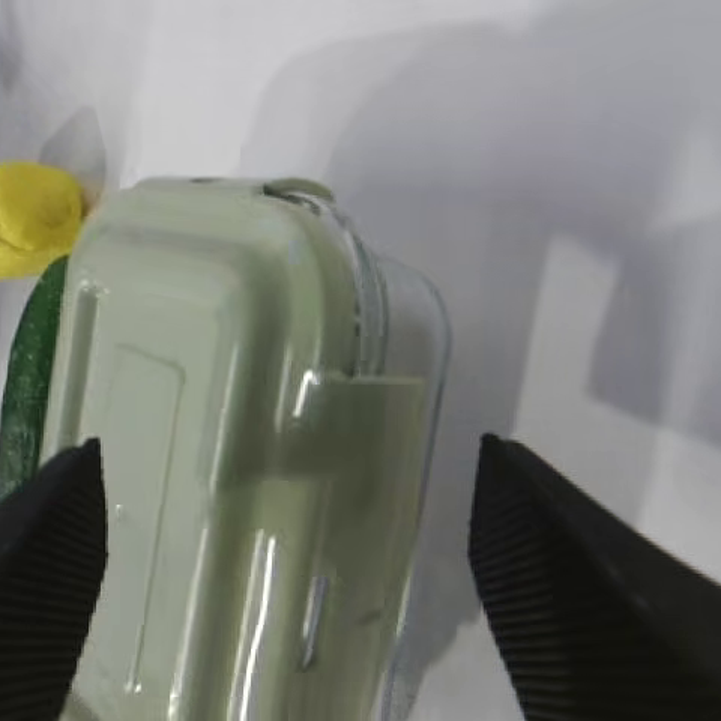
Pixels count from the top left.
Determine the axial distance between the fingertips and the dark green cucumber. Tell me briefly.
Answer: 13.7 cm ahead.
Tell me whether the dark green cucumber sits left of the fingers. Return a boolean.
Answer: true
